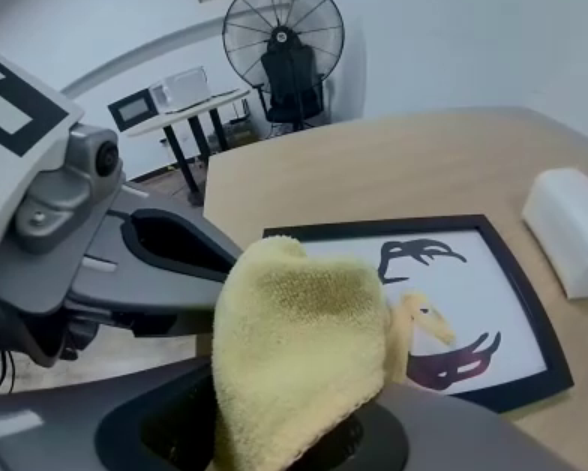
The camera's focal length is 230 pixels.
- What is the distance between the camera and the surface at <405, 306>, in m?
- 0.139 m
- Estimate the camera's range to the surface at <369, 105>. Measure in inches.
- 61.2 in
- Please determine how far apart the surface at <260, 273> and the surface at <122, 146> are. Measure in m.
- 3.148 m
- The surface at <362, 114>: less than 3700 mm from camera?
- yes
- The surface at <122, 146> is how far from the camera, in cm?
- 219.9 cm
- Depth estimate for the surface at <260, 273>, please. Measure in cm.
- 8.6 cm
